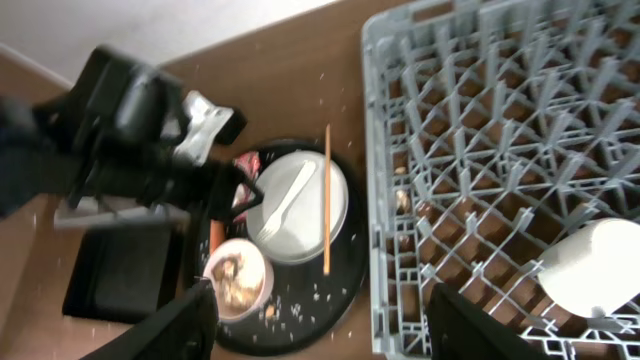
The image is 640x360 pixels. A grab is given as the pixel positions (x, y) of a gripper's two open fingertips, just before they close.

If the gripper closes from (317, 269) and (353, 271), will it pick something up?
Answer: No

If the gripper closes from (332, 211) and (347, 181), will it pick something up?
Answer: No

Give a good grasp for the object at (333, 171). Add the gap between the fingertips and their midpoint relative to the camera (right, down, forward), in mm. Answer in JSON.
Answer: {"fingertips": [[319, 188], [360, 203]], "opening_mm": 78, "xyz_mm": [35, 26, 517]}

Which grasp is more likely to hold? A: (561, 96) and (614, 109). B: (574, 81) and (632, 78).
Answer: B

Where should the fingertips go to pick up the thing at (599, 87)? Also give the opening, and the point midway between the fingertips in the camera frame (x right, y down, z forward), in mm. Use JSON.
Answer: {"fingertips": [[575, 73], [630, 85]], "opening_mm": 57, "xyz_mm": [360, -127, 407]}

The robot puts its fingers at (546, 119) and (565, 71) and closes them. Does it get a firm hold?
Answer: No

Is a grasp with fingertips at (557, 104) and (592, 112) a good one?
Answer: No

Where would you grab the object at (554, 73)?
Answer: [[528, 90], [560, 97]]

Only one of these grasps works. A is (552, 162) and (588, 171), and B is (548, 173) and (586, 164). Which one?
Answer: A

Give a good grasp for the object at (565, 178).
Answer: [[549, 163], [586, 175]]

